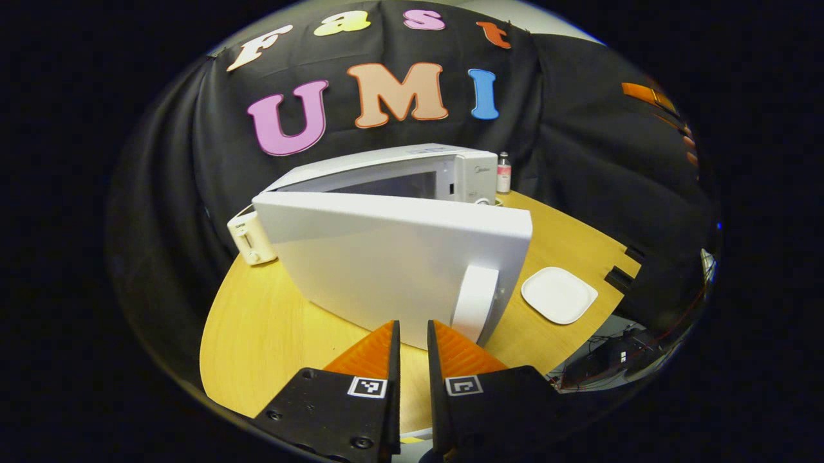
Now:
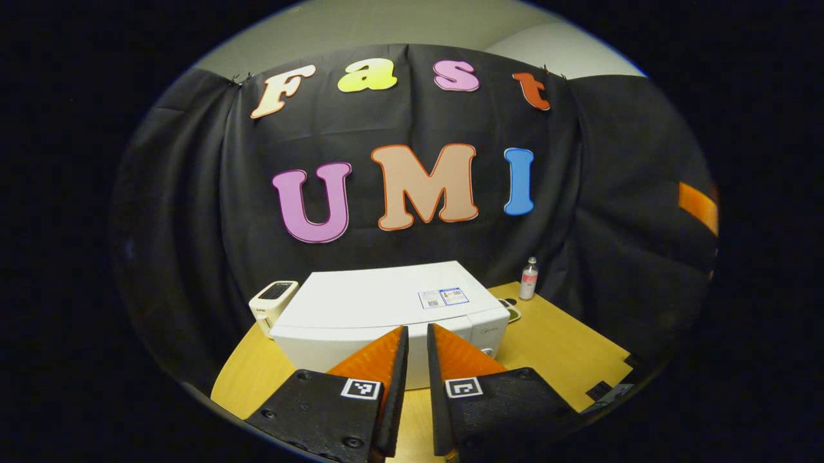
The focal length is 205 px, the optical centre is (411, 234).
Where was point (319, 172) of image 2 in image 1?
[296, 91]
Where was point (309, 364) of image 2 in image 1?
[302, 230]
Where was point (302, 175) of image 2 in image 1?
[278, 97]
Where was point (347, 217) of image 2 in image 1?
[324, 122]
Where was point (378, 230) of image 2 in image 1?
[355, 130]
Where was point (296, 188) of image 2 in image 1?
[272, 110]
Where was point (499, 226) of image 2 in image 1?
[469, 127]
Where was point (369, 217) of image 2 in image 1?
[345, 121]
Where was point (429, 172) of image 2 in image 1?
[400, 81]
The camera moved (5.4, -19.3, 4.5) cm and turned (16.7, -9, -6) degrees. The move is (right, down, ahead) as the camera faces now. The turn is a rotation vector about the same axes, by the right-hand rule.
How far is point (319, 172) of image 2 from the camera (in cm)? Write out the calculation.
Same point in image 1: (296, 91)
Lens distortion: too large to triangulate
Depth ≈ 59.4 cm
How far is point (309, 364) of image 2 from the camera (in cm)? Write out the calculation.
Same point in image 1: (302, 230)
Lens distortion: too large to triangulate
Depth ≈ 25.3 cm
